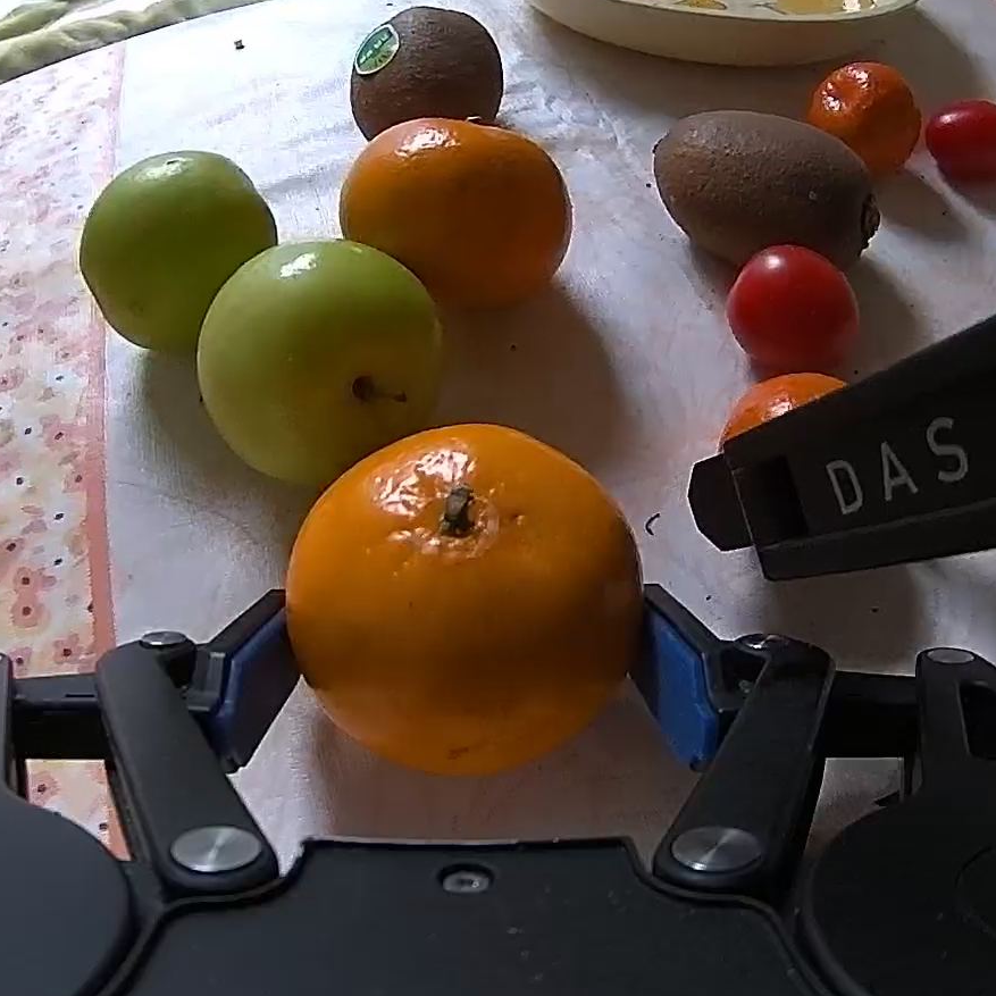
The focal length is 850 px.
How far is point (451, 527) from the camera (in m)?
0.121
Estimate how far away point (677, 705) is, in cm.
10.9
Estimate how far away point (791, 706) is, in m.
0.084
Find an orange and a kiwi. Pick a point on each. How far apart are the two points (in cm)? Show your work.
Orange: pixel (463, 586), depth ≈ 11.6 cm
Kiwi: pixel (747, 181), depth ≈ 20.7 cm
Gap across the image ≈ 11.2 cm
Depth gap = 20.7 - 11.6 = 9.1 cm
Distance = √(gap across the image² + depth gap²) = √(11.2² + 9.1²) = 14.4 cm
